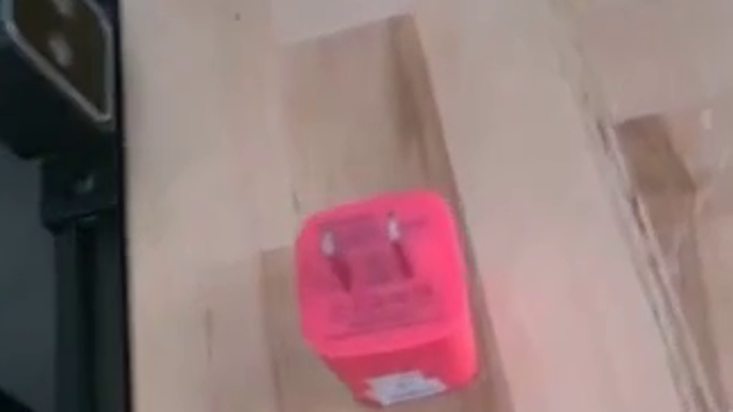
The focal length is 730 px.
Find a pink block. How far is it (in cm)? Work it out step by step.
Location: (383, 304)
Edge pixels: (300, 309), (468, 289)
Size in the image = √((468 − 300)² + (309 − 289)²) = 169 px
Real size ≈ 3.4 cm
Depth = focal length × real size ÷ size in the image = 730 × 3.4 ÷ 169 = 14.7 cm
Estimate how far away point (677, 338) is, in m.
0.172
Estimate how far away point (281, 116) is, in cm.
21.7
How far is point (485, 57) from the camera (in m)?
0.211
